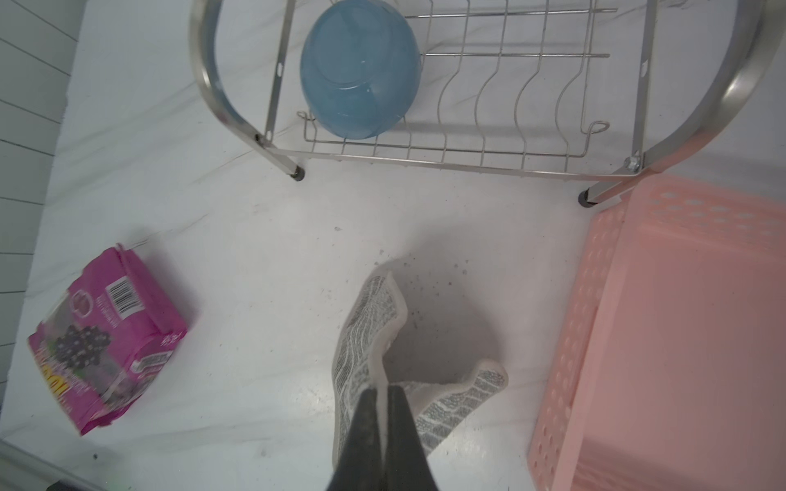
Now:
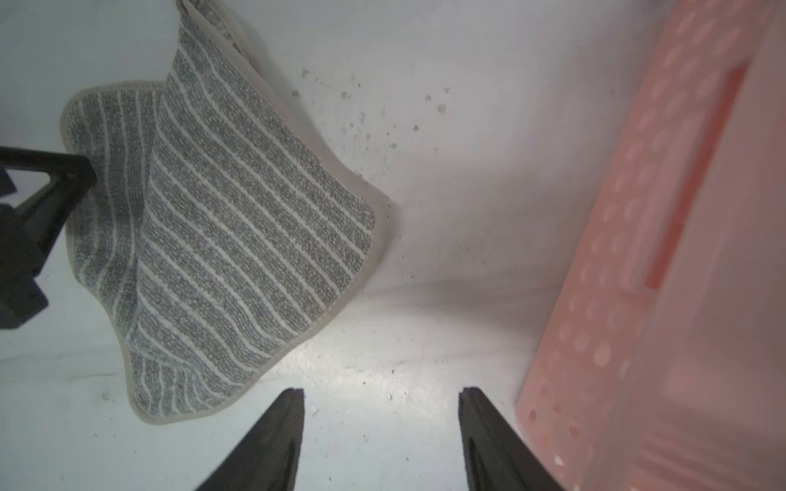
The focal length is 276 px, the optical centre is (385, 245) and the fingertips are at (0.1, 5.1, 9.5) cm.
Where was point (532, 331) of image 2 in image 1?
[533, 409]
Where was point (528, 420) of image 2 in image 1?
[533, 468]
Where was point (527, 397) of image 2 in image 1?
[533, 453]
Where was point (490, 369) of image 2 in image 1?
[508, 434]
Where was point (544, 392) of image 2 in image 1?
[540, 449]
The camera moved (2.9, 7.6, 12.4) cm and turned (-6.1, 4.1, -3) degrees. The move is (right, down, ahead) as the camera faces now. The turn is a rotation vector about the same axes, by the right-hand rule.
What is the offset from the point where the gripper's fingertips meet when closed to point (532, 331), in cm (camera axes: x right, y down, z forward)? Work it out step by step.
Match in image 1: (533, 409)
Lens distortion: small, but non-square pixels can throw off triangulation
Depth ≈ 16.2 cm
Right of the camera ≈ 8.7 cm
Down from the camera ≈ 4.7 cm
From the fingertips = (right, down, depth) - fingertips = (8.7, 4.7, 16.2) - (0.1, 5.1, 9.5) = (8.6, -0.4, 6.7) cm
Is that point where the fingertips would close? no
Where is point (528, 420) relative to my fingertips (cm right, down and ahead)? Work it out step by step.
Match in image 1: (533, 468)
Lens distortion: small, but non-square pixels can throw off triangulation
Depth ≈ 14.0 cm
Right of the camera ≈ 7.3 cm
Down from the camera ≈ 8.3 cm
From the fingertips = (right, down, depth) - fingertips = (7.3, 8.3, 14.0) - (0.1, 5.1, 9.5) = (7.2, 3.2, 4.5) cm
Is that point where the fingertips would close? no
